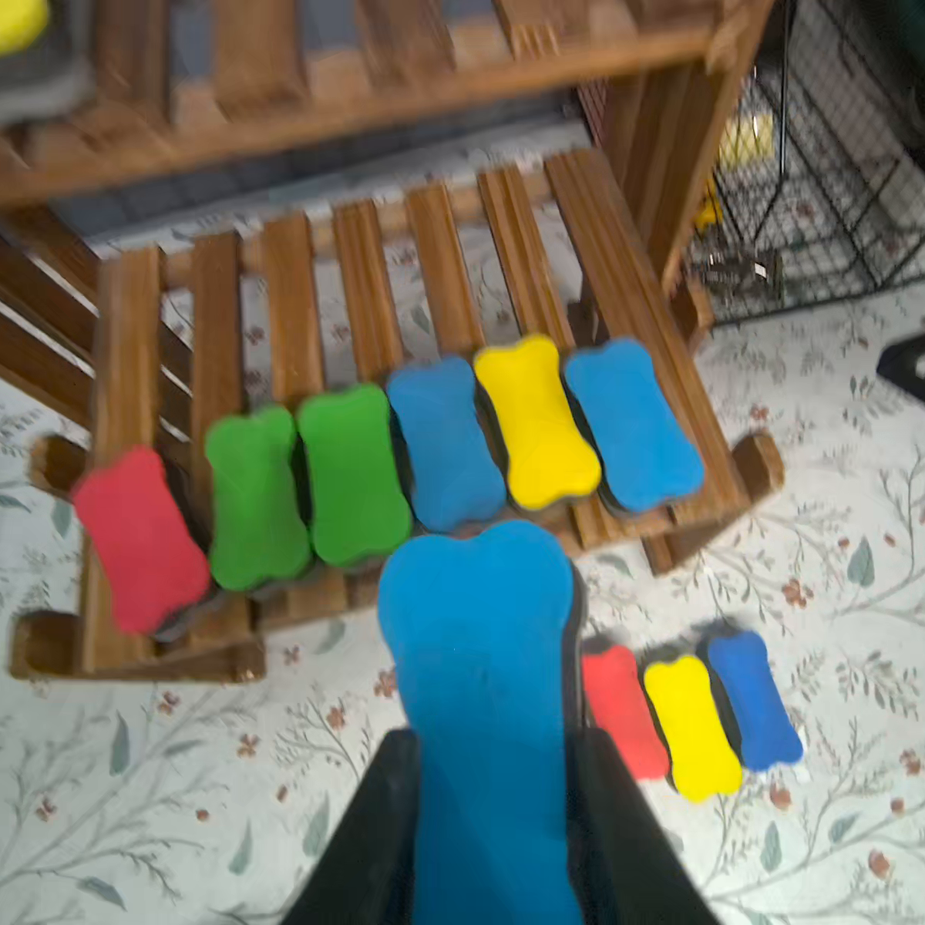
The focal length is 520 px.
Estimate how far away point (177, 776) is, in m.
0.325
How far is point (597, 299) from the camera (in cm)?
25.5
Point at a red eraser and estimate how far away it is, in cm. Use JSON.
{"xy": [154, 563], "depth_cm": 20.0}
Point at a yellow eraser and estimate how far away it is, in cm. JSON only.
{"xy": [555, 470], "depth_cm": 20.8}
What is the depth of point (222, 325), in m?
0.261
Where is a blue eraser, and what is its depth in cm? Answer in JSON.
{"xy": [653, 460], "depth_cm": 20.9}
